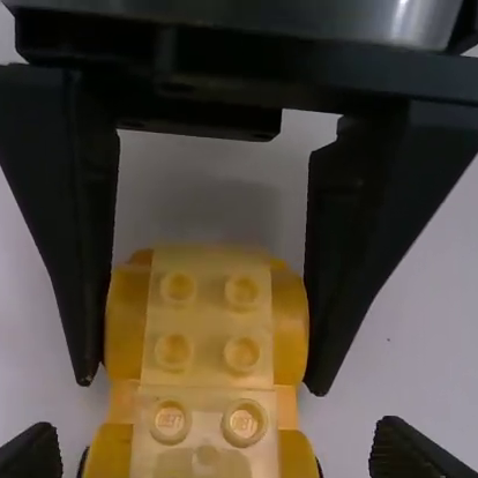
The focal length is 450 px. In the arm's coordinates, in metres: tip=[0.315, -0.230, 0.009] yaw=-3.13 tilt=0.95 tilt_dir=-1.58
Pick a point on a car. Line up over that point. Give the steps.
Car: pixel (206, 433)
Spot straight below the gripper: (217, 447)
Offset right in the image ≈ -0.002 m
Offset up in the image ≈ 0.003 m
Image right, in the arm's axes = (cos(yaw), sin(yaw)) = (cos(-3.13), sin(-3.13)) = (-1.000, -0.012)
Image up, in the arm's axes = (-sin(yaw), cos(yaw)) = (0.012, -1.000)
Move = offset right × image right + offset up × image up = -0.002 × (-1.000, -0.012) + 0.003 × (0.012, -1.000) = (0.002, -0.003) m
Target = tip + move = (0.315, -0.230) + (0.002, -0.003) = (0.317, -0.233) m
Distance to move = √(0.002² + (-0.003)²) = 0.004 m
Lined up to begin with (within 0.02 m)? 0.004 < 0.02, so yes
